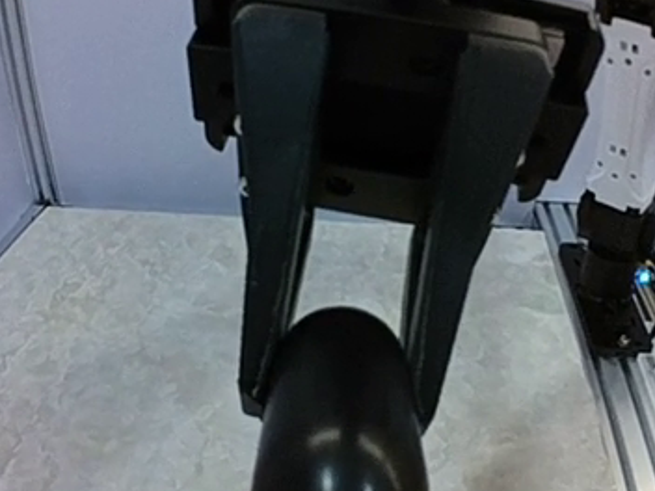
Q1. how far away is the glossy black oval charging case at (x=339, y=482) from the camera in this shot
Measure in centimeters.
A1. around 7.5 cm

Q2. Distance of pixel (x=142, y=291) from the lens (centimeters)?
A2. around 70.2 cm

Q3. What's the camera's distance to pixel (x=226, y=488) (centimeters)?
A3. around 47.9 cm

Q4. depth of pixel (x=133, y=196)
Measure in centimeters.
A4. around 92.4 cm

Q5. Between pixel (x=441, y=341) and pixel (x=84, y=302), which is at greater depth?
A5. pixel (x=84, y=302)

